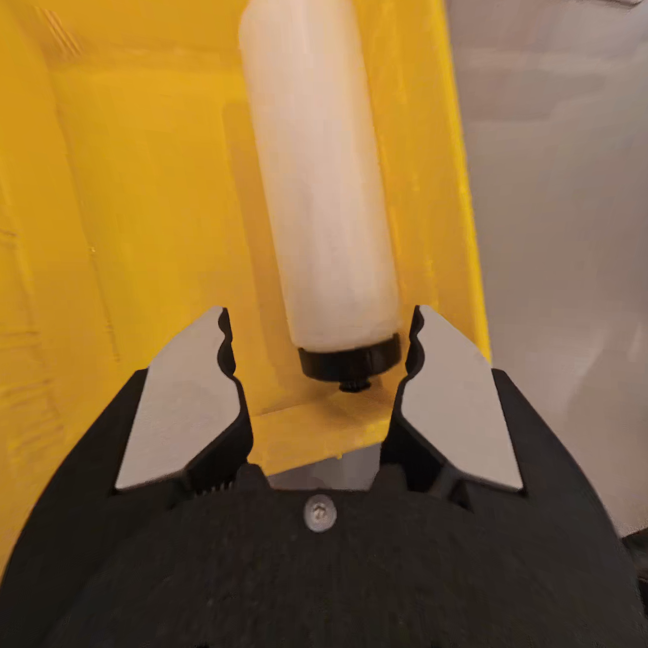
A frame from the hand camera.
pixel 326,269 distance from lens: 0.14 meters.
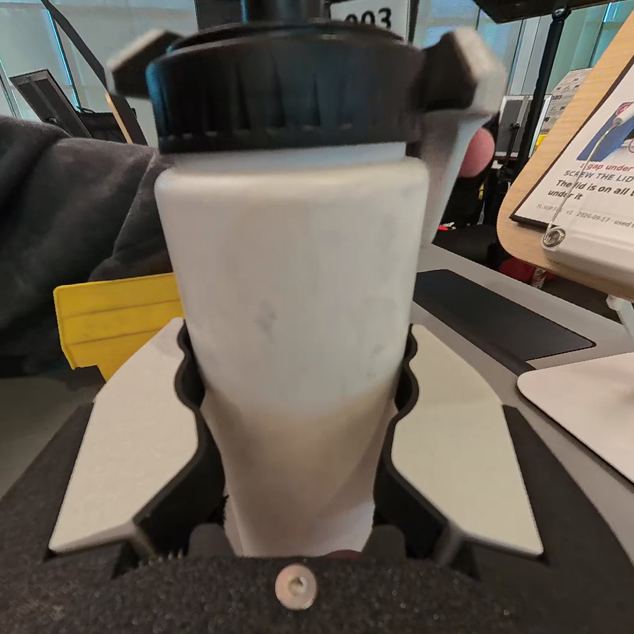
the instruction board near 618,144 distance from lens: 0.23 meters.
